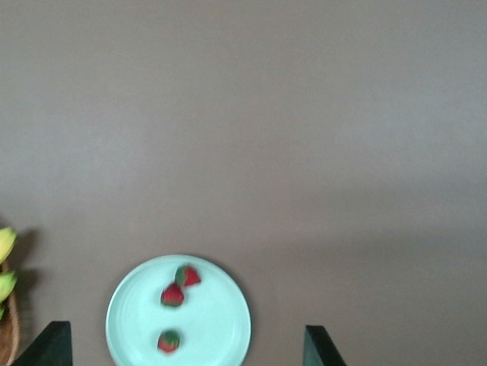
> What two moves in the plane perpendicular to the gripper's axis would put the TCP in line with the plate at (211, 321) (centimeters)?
0.7 right, 14.6 down
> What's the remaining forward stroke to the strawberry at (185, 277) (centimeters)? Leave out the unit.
36.2
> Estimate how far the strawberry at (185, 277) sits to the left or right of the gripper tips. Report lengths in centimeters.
2.7 left
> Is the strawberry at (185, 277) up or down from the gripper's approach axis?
down
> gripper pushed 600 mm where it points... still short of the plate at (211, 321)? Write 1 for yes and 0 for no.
0
